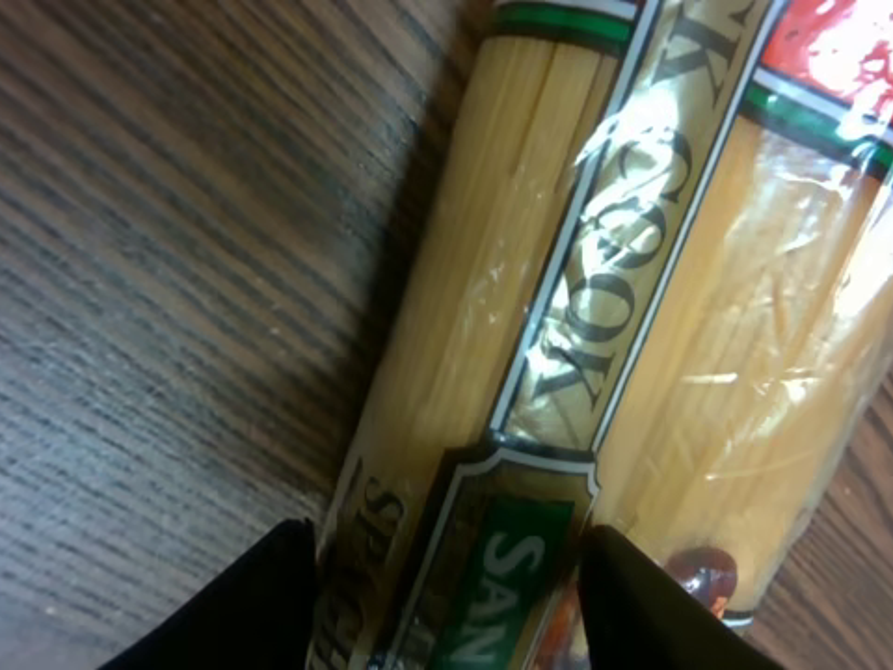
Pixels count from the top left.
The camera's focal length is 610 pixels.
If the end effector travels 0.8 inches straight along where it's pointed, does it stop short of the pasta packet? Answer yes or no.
no
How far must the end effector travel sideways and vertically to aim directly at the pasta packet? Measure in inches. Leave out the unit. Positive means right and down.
+1.5, -2.3
